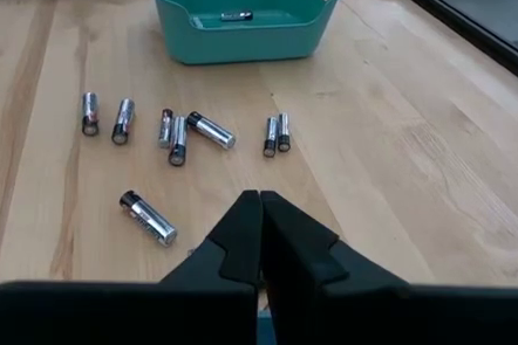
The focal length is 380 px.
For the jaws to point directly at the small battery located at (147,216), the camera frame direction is down.
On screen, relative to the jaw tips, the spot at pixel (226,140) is higher.
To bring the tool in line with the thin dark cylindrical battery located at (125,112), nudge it left.
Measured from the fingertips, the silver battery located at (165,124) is 0.24 metres away.
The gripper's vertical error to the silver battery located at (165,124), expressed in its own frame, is 0.05 metres down.
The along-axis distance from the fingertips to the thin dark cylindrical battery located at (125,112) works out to 0.24 metres.
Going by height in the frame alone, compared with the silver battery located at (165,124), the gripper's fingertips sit lower.
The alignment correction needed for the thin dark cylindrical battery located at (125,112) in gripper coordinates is 0.10 metres to the left and 0.05 metres down.
